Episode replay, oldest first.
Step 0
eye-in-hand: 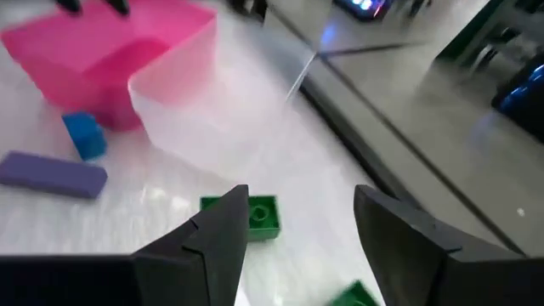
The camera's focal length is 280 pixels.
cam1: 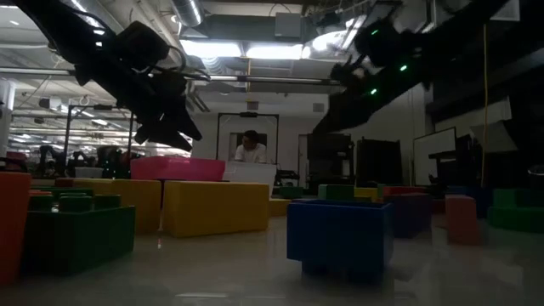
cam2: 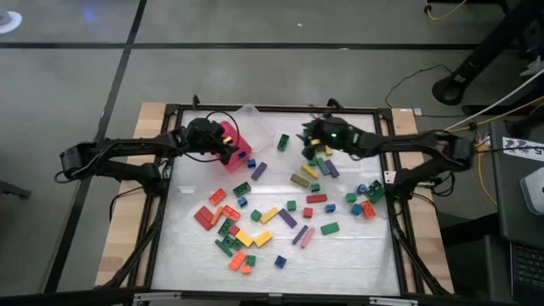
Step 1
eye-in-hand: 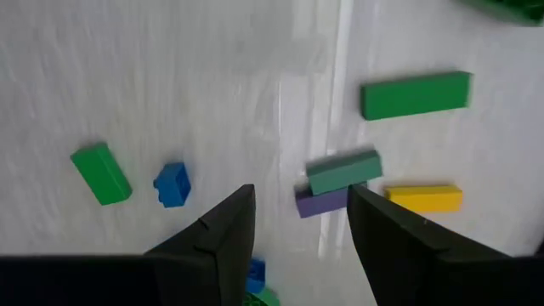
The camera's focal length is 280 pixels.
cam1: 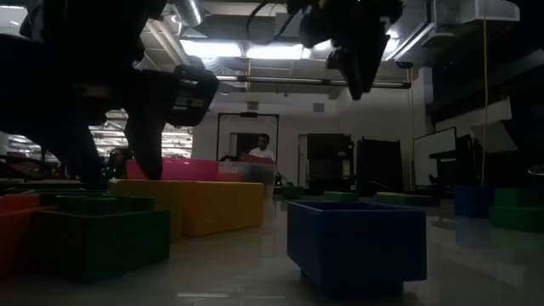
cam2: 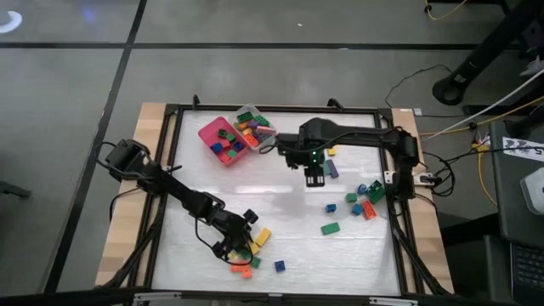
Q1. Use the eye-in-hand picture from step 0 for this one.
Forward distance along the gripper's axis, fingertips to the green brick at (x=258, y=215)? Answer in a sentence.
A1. That'd be 10.4 cm.

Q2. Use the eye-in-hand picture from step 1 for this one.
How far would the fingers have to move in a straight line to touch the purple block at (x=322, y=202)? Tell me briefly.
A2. About 18.2 cm from the purple block at (x=322, y=202).

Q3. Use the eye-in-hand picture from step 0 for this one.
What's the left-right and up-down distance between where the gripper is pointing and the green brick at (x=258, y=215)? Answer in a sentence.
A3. Adjust 2.2 cm to the left and 7.6 cm down.

